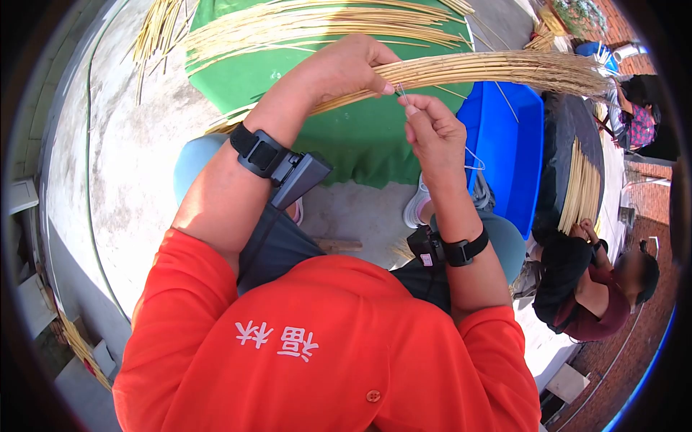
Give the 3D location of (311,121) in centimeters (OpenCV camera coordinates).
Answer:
(-8.0, -20.1, 45.4)

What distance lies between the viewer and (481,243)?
0.24m

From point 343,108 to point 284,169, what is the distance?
1.033ft

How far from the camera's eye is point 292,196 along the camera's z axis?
22.1cm

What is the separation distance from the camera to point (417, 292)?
365mm

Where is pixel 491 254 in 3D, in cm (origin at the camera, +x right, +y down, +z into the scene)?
(19.0, 5.4, 24.4)

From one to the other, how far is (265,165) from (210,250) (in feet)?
0.34

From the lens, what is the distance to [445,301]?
326 millimetres

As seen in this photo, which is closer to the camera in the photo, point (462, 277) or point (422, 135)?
point (422, 135)

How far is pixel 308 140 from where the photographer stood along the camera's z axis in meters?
0.47

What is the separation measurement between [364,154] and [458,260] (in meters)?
0.38

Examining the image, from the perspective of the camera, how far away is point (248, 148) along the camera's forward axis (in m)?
0.18

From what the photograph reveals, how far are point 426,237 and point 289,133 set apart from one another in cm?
20.9

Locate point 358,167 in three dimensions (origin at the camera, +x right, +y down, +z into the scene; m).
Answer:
(0.032, -0.133, 0.636)

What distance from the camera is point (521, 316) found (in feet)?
3.27

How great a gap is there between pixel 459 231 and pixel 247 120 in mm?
256

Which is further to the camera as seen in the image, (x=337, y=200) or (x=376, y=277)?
(x=337, y=200)

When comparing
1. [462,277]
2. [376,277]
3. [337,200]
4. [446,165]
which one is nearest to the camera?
[446,165]

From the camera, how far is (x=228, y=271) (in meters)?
0.21

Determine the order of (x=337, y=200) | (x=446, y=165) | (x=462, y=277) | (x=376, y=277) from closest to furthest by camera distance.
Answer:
(x=446, y=165) < (x=462, y=277) < (x=376, y=277) < (x=337, y=200)

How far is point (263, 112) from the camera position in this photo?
169mm

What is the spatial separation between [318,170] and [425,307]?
0.19 metres
